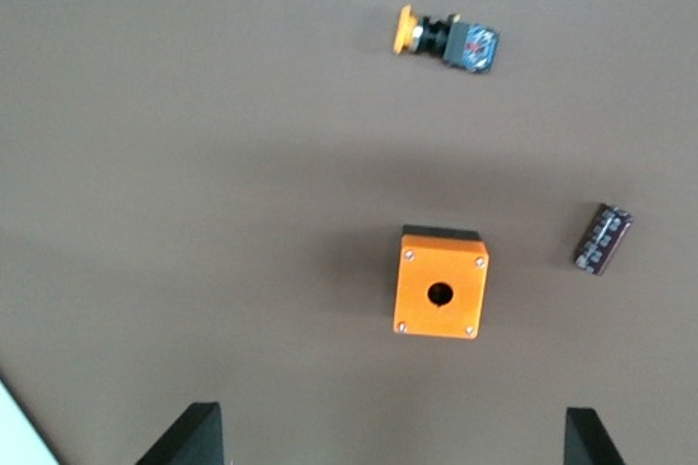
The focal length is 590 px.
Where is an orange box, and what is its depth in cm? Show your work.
Location: (441, 281)
Endpoints: (436, 335), (447, 230)
Span in pixels = √((447 − 436)² + (335 − 230)²) = 106 px
True span ≈ 9.1 cm
Depth = focal length × true span ÷ span in pixels = 590 × 9.1 ÷ 106 = 50.7 cm
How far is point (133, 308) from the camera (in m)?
0.547
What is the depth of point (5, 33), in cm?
47.4
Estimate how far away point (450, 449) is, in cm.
60.7
